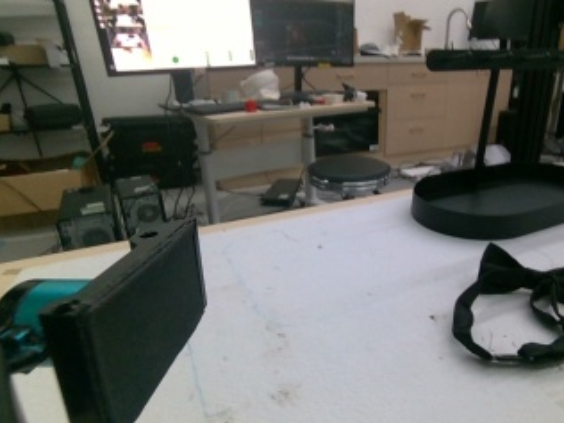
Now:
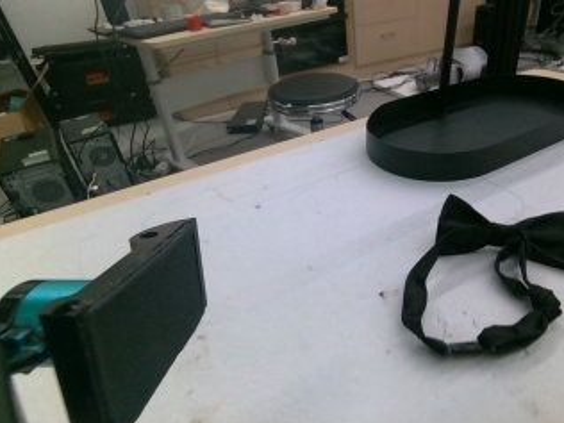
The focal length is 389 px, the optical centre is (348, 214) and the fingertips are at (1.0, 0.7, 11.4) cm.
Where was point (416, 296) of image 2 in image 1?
[465, 316]
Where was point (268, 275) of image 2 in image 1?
[334, 296]
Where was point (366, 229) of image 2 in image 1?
[415, 269]
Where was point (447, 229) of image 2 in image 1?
[487, 268]
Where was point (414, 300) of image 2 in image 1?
[463, 318]
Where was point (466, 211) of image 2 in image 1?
[504, 257]
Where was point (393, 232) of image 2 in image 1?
[439, 274]
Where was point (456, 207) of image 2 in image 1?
[494, 254]
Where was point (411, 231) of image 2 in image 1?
[454, 274]
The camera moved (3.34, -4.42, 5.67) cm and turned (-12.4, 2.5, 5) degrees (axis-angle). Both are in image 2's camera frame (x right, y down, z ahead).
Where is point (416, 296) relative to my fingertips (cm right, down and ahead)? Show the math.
In image 1: (465, 316)
Lens distortion: small
With the camera's turn undone = (465, 316) rotated by (12.4, -2.5, -5) degrees = (448, 220)
Disparity in y = 220 - 296 = -76 px
Pixels from centre = 220 - 214 = 6 px
Depth = (focal length * move down - pixels from centre * move ahead) / disparity = (389 * (-4.42) - 6 * 5.67) / (-76) = (-1719.38 - 34.02) / (-76) = -1753.4 / (-76) = 23.1 cm
Right of the camera = (x - centre x) * depth / focal length = (416 - 348) * 23.1 / 389 = 4.0 cm
Down from the camera = (y - centre y) * depth / focal length = (296 - 214) * 23.1 / 389 = 4.9 cm
From the fingertips = (right, down, depth) - fingertips = (4.0, 4.9, 23.1) - (1.0, 0.7, 11.4) = (3.0, 4.2, 11.7) cm
Is that point where the fingertips would close? no
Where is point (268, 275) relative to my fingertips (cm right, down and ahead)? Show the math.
In image 1: (334, 296)
Lens distortion: small
With the camera's turn undone = (334, 296) rotated by (12.4, -2.5, -5) degrees = (321, 212)
Disparity in y = 212 - 275 = -63 px
Pixels from centre = 212 - 214 = -2 px
Depth = (focal length * move down - pixels from centre * move ahead) / disparity = (389 * (-4.42) - (-2) * 5.67) / (-63) = (-1719.38 - (-11.34)) / (-63) = -1708.04 / (-63) = 27.1 cm
Right of the camera = (x - centre x) * depth / focal length = (268 - 348) * 27.1 / 389 = -5.6 cm
Down from the camera = (y - centre y) * depth / focal length = (275 - 214) * 27.1 / 389 = 4.2 cm
From the fingertips = (right, down, depth) - fingertips = (-5.6, 4.2, 27.1) - (1.0, 0.7, 11.4) = (-6.6, 3.5, 15.7) cm
Is that point where the fingertips would close? no
